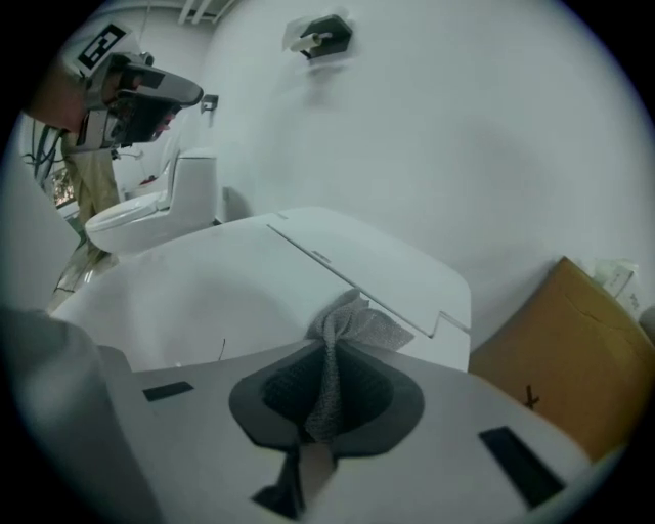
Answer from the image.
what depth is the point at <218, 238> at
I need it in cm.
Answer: 21.2
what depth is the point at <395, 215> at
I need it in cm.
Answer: 39.5
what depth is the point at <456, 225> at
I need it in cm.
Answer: 31.1
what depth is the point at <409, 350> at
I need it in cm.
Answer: 12.8
